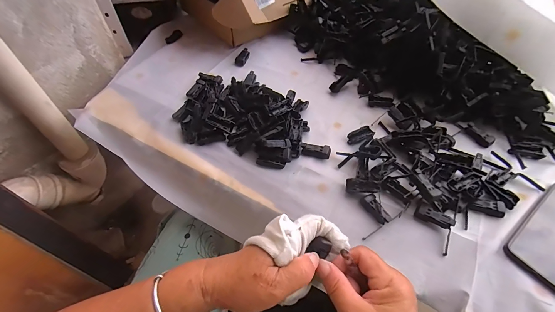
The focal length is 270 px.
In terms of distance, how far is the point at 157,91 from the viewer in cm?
53.8

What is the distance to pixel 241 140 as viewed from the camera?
456 mm

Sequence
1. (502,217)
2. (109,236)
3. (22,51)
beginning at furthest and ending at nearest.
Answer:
(109,236), (22,51), (502,217)

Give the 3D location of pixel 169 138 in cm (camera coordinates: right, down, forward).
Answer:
(-18.8, -3.1, 47.4)

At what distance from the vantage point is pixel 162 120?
49.4 cm

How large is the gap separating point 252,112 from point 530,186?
17.46 inches

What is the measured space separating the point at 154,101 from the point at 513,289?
24.20 inches

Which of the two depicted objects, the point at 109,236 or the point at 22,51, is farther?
the point at 109,236

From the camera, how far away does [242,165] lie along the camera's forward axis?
44.4cm

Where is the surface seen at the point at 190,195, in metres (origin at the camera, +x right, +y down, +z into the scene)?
(-0.141, 0.065, 0.444)

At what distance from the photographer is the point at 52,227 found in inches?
22.46

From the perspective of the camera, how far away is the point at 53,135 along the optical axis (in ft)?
1.757

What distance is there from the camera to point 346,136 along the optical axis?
47.5 centimetres

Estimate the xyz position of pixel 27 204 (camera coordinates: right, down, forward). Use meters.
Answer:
(-0.482, 0.093, 0.527)

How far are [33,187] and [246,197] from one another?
0.478 metres

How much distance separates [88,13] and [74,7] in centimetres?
2.2

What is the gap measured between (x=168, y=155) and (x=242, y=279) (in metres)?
0.293

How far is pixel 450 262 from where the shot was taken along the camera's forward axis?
1.143 feet

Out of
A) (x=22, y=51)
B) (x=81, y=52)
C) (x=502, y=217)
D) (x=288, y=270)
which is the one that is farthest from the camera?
(x=81, y=52)

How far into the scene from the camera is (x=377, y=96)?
1.734 feet

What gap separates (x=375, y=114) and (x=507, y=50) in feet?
0.698

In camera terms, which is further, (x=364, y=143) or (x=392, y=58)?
(x=392, y=58)
